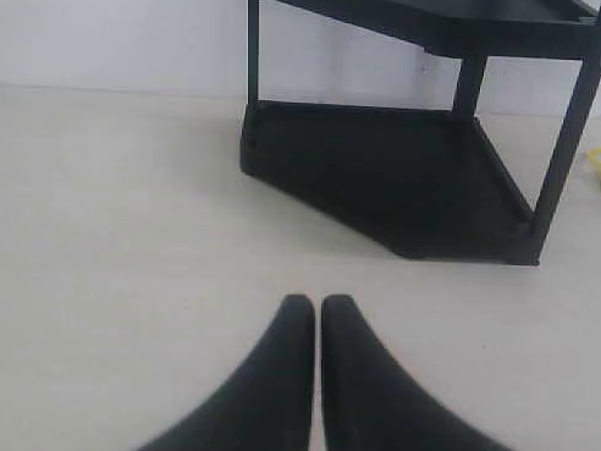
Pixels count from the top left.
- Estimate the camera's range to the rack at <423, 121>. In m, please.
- 0.635 metres
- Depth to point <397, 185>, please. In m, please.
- 0.523 metres
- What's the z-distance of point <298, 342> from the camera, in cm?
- 9.4 centimetres
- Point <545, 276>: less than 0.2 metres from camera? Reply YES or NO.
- NO
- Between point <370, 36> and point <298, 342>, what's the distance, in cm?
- 58.8 centimetres
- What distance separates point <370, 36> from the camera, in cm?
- 63.4 centimetres
